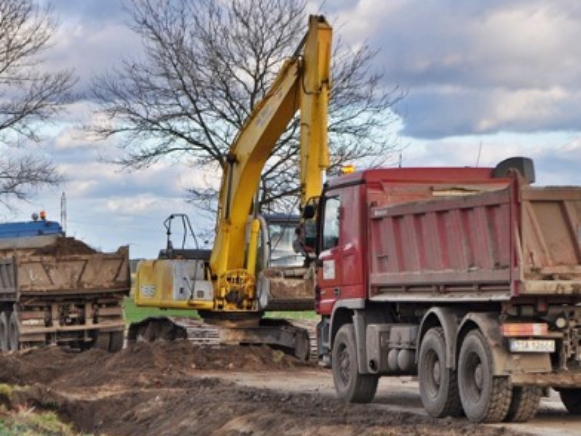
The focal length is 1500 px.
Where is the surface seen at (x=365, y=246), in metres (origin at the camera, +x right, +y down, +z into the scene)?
(0.96, 0.37, 19.24)

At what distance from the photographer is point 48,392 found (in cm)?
2403

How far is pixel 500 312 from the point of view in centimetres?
1617

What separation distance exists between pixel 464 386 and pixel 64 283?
17077mm

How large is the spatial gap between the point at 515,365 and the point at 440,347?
1588 millimetres

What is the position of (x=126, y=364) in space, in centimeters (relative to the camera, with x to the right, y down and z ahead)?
(-305, 272, 2791)

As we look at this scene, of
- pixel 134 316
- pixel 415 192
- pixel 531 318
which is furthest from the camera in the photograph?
pixel 134 316

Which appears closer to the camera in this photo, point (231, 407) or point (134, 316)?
point (231, 407)

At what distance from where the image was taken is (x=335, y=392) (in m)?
21.7

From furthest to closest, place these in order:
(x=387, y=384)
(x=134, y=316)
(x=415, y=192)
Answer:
(x=134, y=316) → (x=387, y=384) → (x=415, y=192)

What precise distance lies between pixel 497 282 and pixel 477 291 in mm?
545

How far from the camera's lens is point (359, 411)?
18.8 meters

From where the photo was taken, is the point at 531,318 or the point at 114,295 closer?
the point at 531,318

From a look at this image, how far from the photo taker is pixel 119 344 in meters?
33.0

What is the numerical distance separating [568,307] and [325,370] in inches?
490

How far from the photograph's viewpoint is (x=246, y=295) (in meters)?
28.7

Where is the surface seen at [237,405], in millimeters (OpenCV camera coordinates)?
(-721, 2568, 20528)

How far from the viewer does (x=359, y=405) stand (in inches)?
775

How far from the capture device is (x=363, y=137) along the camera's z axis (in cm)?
4141

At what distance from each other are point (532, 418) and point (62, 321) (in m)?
17.2

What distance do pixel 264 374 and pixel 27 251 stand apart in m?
8.54

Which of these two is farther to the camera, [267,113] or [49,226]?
[49,226]

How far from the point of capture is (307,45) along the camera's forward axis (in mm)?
25140
